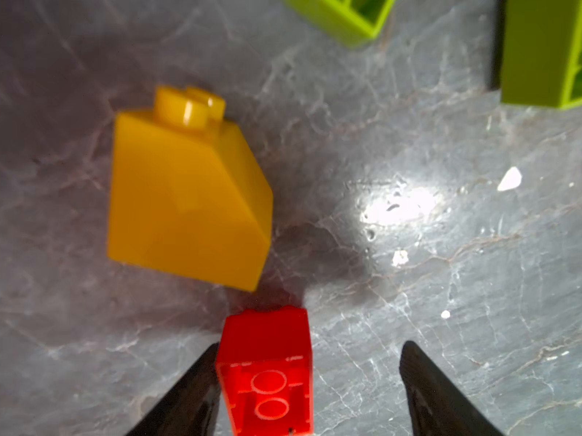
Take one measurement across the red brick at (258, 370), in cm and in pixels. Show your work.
Real size ≈ 3.4 cm
Endpoints: (216, 371), (312, 370)
Apparent size = sqrt((312 - 216)^2 + (371 - 370)^2) = 96 px
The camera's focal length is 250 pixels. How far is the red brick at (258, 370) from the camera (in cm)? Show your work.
Distance = focal length * real size / apparent size = 250 * 3.4 / 96 = 8.9 cm
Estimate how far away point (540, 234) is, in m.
0.105
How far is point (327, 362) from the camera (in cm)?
12.2
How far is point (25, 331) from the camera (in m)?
0.093
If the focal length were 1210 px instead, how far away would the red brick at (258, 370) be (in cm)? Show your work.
Distance = focal length * real size / apparent size = 1210 * 3.4 / 96 = 42.9 cm
